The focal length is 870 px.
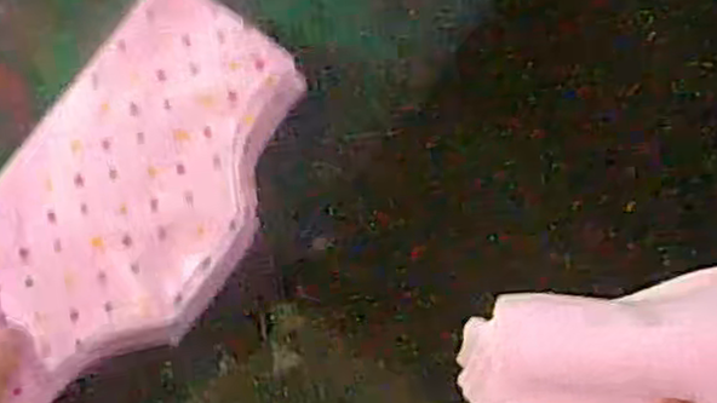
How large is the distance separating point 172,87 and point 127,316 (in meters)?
0.149

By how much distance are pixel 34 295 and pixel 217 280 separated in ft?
0.369

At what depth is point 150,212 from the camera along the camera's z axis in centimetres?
53.6

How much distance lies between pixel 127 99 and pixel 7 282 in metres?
0.137

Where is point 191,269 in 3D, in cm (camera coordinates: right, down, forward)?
(-10.4, 4.2, 52.9)

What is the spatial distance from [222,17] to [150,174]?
114 millimetres

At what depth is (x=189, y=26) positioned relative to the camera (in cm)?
56.8

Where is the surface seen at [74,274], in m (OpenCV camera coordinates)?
(-0.176, 0.045, 0.520)

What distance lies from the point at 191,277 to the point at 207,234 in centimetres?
2.9

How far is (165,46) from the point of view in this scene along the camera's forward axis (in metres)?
0.562

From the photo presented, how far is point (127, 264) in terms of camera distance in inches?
20.71

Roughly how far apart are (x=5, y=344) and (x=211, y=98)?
0.198 metres

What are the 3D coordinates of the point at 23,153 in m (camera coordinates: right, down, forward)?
(-0.211, -0.031, 0.531)

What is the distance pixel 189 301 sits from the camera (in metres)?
0.527

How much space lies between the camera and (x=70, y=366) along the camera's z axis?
501 millimetres

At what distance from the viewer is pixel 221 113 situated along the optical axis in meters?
0.553

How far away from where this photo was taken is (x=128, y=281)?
1.715ft

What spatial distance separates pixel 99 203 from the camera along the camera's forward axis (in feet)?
1.749
